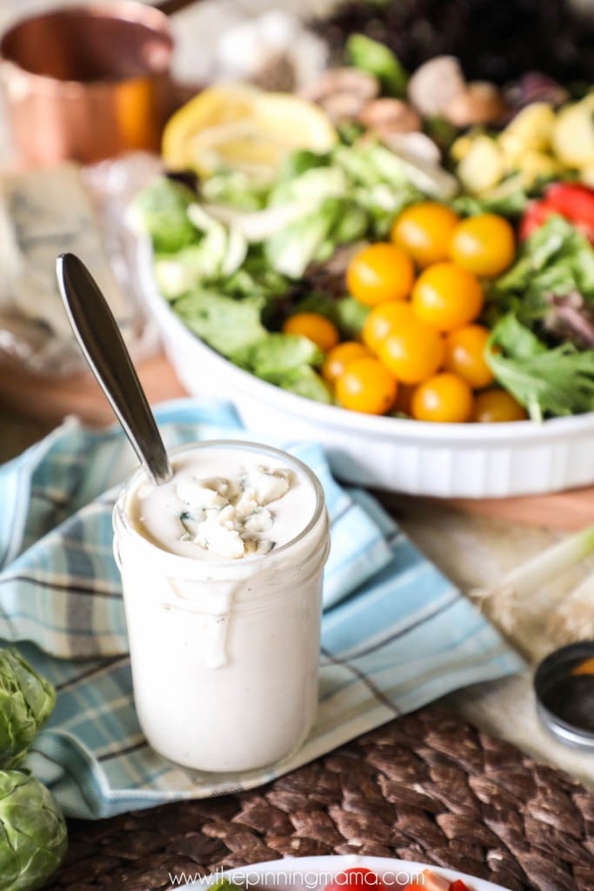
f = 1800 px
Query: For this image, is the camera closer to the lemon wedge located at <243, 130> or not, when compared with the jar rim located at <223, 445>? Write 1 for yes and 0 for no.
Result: 0
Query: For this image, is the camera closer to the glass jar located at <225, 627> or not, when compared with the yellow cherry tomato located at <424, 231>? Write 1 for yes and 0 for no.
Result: 1
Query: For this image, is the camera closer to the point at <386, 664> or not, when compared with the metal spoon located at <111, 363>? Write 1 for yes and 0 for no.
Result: 0
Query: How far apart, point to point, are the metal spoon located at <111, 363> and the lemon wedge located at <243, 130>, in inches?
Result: 14.0 inches.
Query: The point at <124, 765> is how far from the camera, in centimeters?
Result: 61.0 centimeters.
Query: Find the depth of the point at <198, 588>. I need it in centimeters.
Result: 54.9 centimeters.
